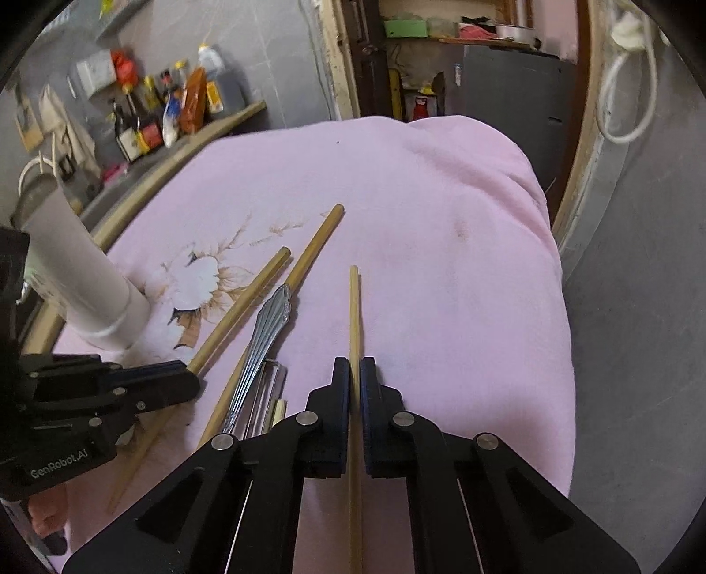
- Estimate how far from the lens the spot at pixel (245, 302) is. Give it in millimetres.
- Approximately 160 millimetres
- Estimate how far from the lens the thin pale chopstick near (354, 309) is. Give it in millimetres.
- Approximately 143 millimetres
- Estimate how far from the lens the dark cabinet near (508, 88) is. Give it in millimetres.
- Approximately 638 millimetres
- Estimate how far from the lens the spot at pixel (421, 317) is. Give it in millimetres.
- Approximately 135 millimetres
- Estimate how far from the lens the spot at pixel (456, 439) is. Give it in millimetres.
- Approximately 70 millimetres
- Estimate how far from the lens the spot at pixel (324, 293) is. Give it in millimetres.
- Approximately 157 millimetres
